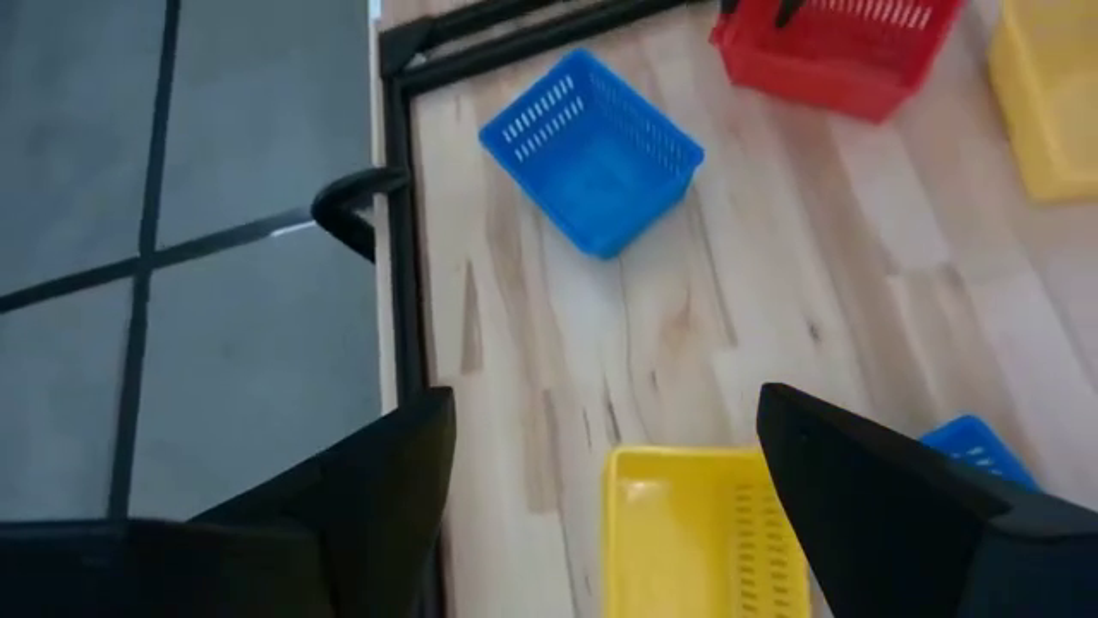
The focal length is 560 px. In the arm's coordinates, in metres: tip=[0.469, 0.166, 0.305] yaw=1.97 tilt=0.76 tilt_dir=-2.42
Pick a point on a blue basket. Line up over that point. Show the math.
Blue basket: pixel (601, 160)
Spot straight below the gripper: (697, 492)
Gap right in the picture ≈ -0.057 m
Gap up in the picture ≈ 0.275 m
Picture right, in the arm's axes = (cos(yaw), sin(yaw)) = (cos(1.97), sin(1.97)) = (-0.389, 0.921)
Picture up, in the arm's axes = (-sin(yaw), cos(yaw)) = (-0.921, -0.389)
Move = gap right × picture right + gap up × picture up = -0.057 × (-0.389, 0.921) + 0.275 × (-0.921, -0.389) = (-0.231, -0.159) m
Target = tip + move = (0.469, 0.166) + (-0.231, -0.159) = (0.238, 0.007) m
Length of the move = √((-0.231)² + (-0.159)²) = 0.280 m
Already lined up (within 0.02 m)? 0.280 ≥ 0.02, so no
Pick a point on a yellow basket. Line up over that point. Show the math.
Yellow basket: pixel (704, 558)
Spot straight below the gripper: (697, 492)
Gap right in the picture ≈ 0.001 m
Gap up in the picture ≈ -0.043 m
Picture right, in the arm's axes = (cos(yaw), sin(yaw)) = (cos(1.97), sin(1.97)) = (-0.389, 0.921)
Picture up, in the arm's axes = (-sin(yaw), cos(yaw)) = (-0.921, -0.389)
Move = gap right × picture right + gap up × picture up = 0.001 × (-0.389, 0.921) + (-0.043) × (-0.921, -0.389) = (0.039, 0.018) m
Target = tip + move = (0.469, 0.166) + (0.039, 0.018) = (0.508, 0.184) m
Length of the move = √(0.039² + 0.018²) = 0.043 m
Already lined up (within 0.02 m)? 0.043 ≥ 0.02, so no
